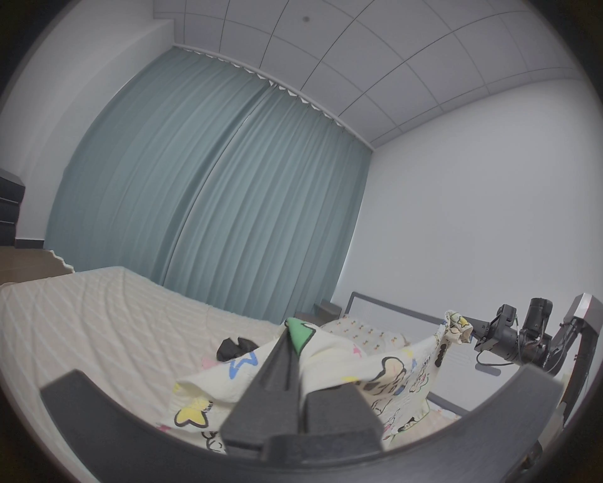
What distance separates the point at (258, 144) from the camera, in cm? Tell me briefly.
Maybe 146 centimeters.
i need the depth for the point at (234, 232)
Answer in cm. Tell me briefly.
Maybe 138 centimeters.
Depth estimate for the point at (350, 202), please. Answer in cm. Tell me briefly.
About 195 centimeters from the camera.
